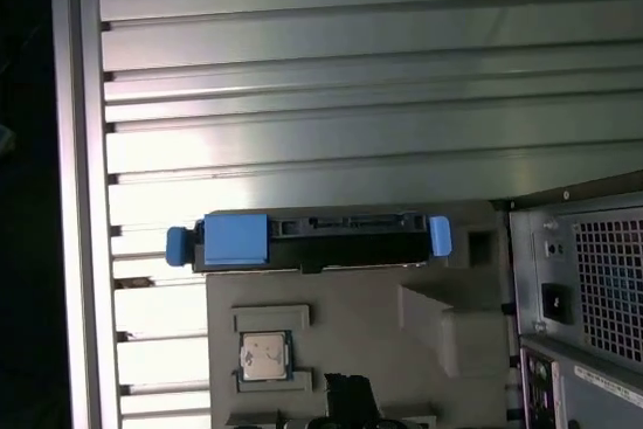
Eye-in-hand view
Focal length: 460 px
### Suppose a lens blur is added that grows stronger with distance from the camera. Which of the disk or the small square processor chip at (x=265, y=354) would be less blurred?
the disk

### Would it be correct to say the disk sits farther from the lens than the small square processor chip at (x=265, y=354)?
no

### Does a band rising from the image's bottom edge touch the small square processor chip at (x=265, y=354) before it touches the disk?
yes

